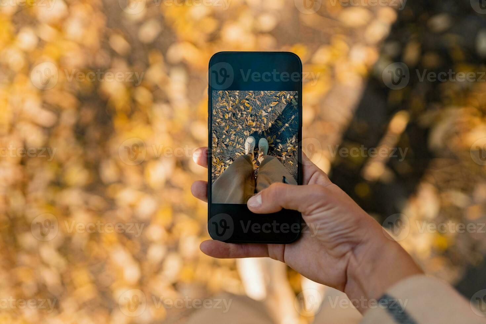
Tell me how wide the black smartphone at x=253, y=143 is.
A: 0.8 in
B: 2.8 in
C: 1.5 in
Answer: B: 2.8 in
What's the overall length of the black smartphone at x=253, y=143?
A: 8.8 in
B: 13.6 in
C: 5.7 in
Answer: C: 5.7 in
